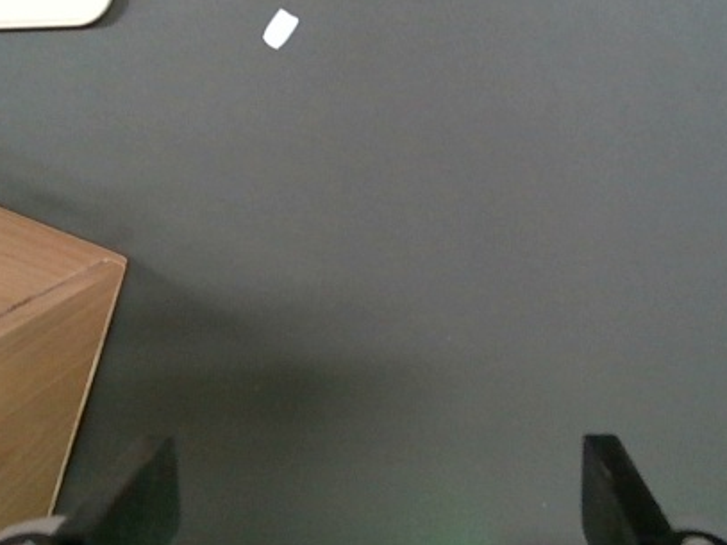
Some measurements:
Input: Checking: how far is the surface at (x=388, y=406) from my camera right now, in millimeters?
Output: Around 629 mm.
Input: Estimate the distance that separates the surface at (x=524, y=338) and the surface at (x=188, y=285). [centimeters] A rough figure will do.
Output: I get 30 cm.
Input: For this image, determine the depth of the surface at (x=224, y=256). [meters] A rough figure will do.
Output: Maybe 0.61 m.
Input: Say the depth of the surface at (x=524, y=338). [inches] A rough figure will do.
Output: Roughly 23 in.
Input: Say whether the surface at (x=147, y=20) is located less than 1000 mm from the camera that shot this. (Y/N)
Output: Y
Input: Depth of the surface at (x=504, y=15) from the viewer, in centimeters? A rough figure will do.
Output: The camera is 51 cm from the surface at (x=504, y=15).
